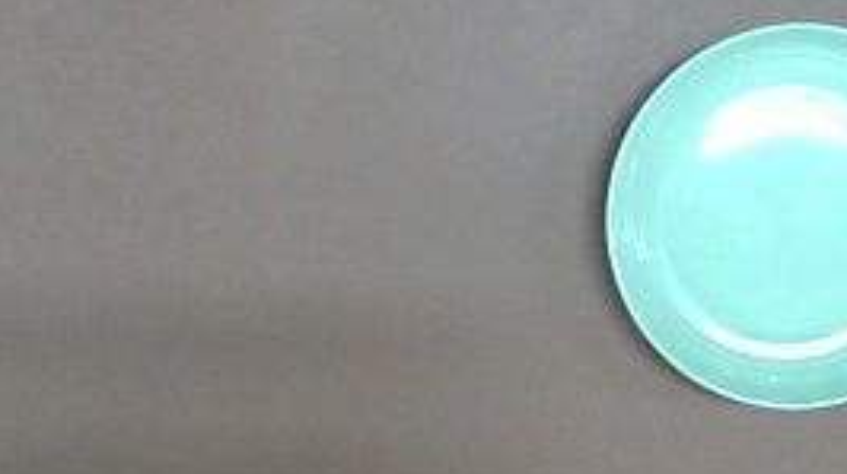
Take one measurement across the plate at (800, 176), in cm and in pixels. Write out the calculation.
True size ≈ 19.8 cm
Edges: (797, 23), (797, 408)
Apparent size = 408 − 23 = 385 px
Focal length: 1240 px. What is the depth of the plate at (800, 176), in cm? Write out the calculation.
Distance from the camera = focal length × true size ÷ apparent size = 1240 × 19.8 ÷ 385 = 63.8 cm
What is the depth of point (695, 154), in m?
0.644
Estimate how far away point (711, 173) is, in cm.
64.5
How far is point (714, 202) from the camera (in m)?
0.646
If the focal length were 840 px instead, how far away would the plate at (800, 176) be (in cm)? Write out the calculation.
Distance from the camera = focal length × true size ÷ apparent size = 840 × 19.8 ÷ 385 = 43.2 cm
